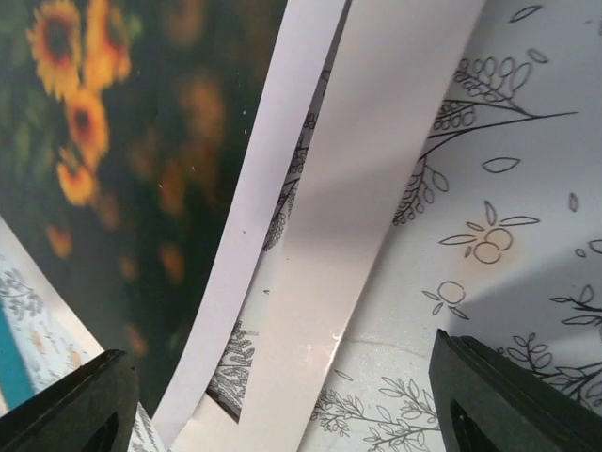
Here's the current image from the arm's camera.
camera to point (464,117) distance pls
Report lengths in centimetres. 8.6 centimetres
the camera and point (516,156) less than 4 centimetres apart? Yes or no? no
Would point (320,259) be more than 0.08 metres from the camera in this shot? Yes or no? yes
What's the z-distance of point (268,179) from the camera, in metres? 0.117 metres
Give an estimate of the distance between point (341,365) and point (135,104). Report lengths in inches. 4.5 inches
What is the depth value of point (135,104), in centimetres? 14.5 centimetres
